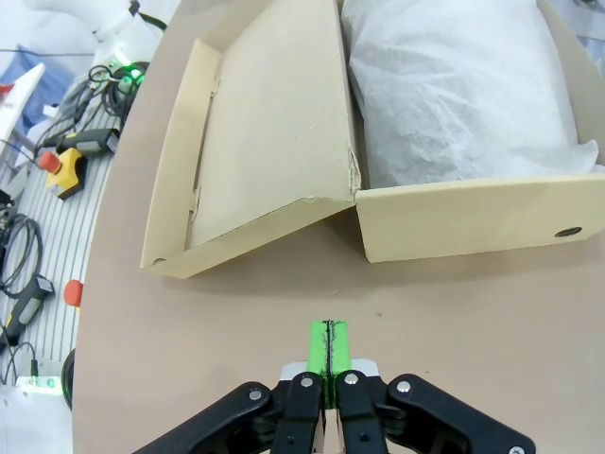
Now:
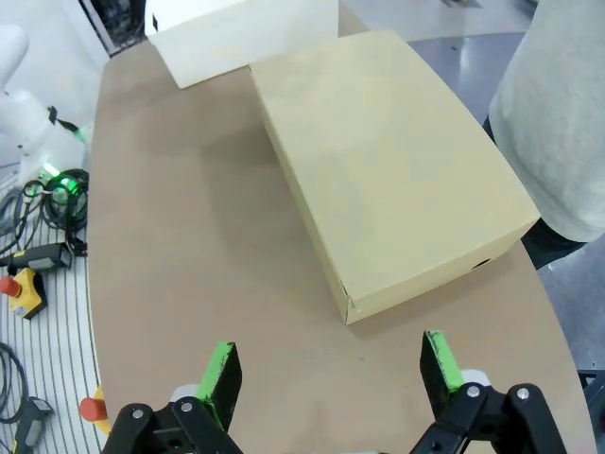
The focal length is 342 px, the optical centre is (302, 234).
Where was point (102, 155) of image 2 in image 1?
[169, 44]
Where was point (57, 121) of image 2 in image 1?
[138, 14]
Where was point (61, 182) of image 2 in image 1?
[131, 72]
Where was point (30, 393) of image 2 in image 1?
[41, 272]
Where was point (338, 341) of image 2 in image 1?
[356, 282]
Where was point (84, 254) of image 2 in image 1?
hidden
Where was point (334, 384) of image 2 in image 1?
hidden
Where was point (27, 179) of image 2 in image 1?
[96, 64]
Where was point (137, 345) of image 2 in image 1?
[134, 230]
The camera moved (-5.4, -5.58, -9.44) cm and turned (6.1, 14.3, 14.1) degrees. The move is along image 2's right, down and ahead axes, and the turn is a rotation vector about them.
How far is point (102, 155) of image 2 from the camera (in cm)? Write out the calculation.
In image 1: (169, 44)
Lens distortion: too large to triangulate
Estimated depth ≈ 54.6 cm
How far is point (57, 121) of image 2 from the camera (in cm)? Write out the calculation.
In image 1: (138, 14)
Lens distortion: too large to triangulate
Estimated depth ≈ 61.3 cm
